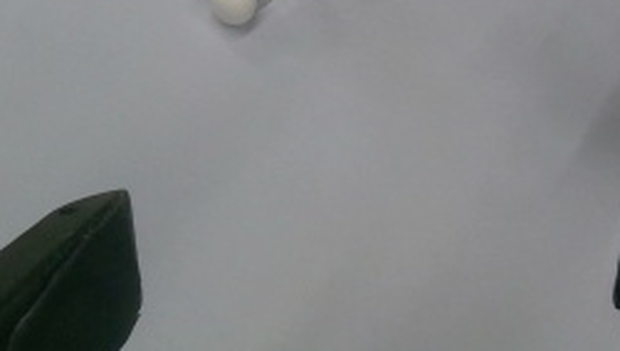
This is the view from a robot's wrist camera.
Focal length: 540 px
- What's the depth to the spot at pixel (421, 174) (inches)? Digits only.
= 11.9
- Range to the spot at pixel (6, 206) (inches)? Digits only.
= 9.6
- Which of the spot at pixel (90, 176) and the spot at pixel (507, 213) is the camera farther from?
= spot at pixel (507, 213)
